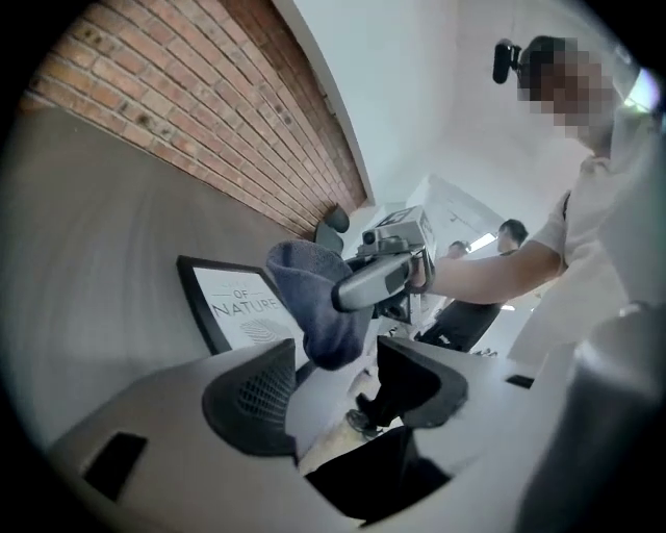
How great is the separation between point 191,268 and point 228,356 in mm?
182

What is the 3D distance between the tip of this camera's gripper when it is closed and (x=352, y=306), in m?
0.022

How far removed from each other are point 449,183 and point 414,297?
1750 mm

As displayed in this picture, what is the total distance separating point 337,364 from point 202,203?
0.502 m

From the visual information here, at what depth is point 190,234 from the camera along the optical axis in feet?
0.707

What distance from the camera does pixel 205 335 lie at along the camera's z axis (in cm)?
11.3

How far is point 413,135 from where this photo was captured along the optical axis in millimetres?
1074

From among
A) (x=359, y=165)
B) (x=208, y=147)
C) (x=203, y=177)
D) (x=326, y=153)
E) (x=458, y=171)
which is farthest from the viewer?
(x=458, y=171)

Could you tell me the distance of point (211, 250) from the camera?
232 millimetres

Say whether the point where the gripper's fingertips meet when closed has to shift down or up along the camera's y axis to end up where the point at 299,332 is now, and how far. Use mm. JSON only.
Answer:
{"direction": "down", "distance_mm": 50}

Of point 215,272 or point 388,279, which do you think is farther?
point 215,272

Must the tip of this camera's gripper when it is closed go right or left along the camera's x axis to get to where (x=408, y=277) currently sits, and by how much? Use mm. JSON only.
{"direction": "right", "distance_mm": 69}

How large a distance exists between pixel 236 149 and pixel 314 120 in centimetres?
42.3

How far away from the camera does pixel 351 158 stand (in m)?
1.014

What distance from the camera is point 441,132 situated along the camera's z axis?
1.386 m

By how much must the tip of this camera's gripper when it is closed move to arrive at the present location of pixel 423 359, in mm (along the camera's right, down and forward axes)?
(29, -12, -54)

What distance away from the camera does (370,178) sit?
1.099 m

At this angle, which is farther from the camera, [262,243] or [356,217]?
[356,217]

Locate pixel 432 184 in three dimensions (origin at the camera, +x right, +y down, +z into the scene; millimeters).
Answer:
(1104, -905, 1522)

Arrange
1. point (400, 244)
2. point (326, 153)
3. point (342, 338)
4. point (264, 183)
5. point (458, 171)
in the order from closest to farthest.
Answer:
point (342, 338), point (400, 244), point (264, 183), point (326, 153), point (458, 171)

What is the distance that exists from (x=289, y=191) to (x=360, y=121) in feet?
1.832

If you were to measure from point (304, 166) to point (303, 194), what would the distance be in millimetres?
181

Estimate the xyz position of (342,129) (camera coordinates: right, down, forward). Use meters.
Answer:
(0.041, -0.762, 0.731)

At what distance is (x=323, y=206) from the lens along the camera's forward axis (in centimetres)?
115.7

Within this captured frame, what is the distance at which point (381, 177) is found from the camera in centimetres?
118.9

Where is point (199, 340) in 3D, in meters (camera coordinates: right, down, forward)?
(-0.123, 0.070, 0.107)
